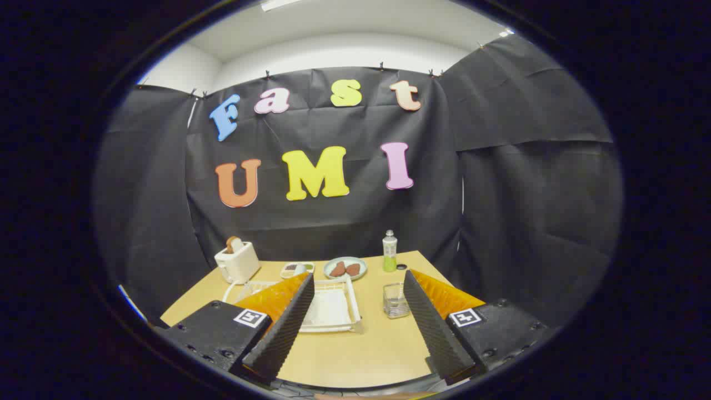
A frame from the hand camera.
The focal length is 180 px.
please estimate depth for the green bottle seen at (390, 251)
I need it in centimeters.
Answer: Along the camera's viewing axis, the green bottle seen at (390, 251) is 73.4 centimeters out.
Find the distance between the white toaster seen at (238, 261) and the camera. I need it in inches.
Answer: From the viewpoint of this photo, the white toaster seen at (238, 261) is 22.9 inches away.
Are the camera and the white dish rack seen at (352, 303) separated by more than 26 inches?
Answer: No.
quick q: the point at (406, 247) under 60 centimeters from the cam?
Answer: No.
